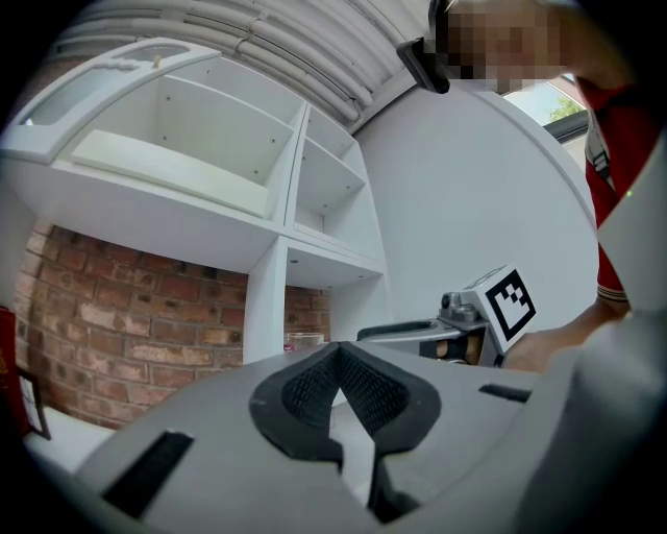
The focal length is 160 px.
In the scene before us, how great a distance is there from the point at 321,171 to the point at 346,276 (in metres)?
0.348

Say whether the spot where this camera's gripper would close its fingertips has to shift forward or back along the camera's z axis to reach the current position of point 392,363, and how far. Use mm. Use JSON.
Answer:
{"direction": "back", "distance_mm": 38}

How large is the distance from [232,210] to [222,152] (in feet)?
1.173

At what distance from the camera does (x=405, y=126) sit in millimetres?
854

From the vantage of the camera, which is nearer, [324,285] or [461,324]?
[461,324]

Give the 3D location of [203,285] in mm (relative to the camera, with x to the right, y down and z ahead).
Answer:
(-359, 53, 360)

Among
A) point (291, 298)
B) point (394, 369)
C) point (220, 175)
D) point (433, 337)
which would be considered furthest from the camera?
point (291, 298)

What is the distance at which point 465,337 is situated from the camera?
0.120m

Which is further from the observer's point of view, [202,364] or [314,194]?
[314,194]

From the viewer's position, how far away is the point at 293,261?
289mm

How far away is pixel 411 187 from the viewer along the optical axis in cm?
77.0

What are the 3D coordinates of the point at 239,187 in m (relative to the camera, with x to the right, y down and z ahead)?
(-0.137, -0.114, 0.193)

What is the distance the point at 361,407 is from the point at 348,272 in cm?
30.0

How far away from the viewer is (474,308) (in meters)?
0.127

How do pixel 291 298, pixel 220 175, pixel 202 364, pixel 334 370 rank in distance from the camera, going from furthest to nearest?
pixel 291 298, pixel 202 364, pixel 220 175, pixel 334 370

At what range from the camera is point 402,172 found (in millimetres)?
824

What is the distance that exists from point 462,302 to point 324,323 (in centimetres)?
52.0

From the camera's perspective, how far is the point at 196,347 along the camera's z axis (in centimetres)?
30.3

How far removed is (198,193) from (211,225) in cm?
5.2

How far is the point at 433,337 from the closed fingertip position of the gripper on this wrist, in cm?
8.4

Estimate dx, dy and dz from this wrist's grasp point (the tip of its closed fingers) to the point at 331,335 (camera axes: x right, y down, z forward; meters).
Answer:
(-0.016, 0.174, 0.380)

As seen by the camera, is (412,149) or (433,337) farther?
(412,149)

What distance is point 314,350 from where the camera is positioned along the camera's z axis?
98mm

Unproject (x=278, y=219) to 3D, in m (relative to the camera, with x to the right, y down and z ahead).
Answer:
(-0.086, -0.073, 0.233)

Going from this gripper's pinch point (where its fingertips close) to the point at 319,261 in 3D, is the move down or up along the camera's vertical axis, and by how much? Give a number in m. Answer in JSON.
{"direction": "up", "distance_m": 0.062}

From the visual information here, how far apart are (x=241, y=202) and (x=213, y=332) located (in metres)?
0.364

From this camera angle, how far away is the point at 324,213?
65.7 centimetres
